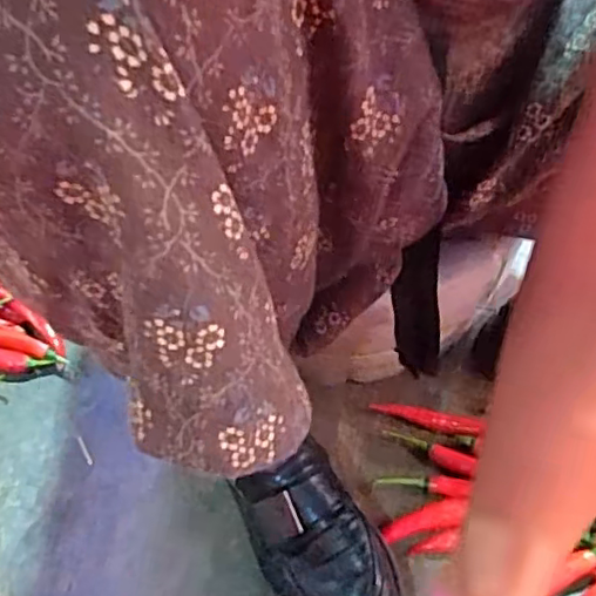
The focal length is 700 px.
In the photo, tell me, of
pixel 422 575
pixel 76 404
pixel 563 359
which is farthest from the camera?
pixel 76 404

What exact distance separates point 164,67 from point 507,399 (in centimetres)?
23.7

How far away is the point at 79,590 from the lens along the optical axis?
0.500 meters

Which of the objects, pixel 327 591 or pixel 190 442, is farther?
pixel 327 591

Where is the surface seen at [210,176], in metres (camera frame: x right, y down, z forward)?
(-0.022, -0.029, 0.180)

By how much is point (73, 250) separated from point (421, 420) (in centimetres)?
41.6

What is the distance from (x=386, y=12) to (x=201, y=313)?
10.4 cm

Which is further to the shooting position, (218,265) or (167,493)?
(167,493)

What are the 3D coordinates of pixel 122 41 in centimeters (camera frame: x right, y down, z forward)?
(-3.8, -5.4, 15.9)

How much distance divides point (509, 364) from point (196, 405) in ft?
0.612

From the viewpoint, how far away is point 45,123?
16.8cm

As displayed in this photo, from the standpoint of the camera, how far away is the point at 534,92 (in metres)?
0.390

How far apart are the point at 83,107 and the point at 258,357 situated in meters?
0.084

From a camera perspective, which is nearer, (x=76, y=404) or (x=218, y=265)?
(x=218, y=265)

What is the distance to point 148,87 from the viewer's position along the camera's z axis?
164mm

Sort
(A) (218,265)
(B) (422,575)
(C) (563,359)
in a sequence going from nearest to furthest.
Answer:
(A) (218,265) → (C) (563,359) → (B) (422,575)

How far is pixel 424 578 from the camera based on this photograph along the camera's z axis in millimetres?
501

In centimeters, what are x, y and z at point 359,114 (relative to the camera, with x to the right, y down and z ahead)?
(1.9, -5.6, 22.9)

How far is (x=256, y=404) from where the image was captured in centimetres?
21.3

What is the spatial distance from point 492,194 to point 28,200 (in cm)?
30.6

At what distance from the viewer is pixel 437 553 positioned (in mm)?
506

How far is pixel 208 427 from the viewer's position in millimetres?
209

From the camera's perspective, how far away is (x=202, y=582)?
1.621 ft
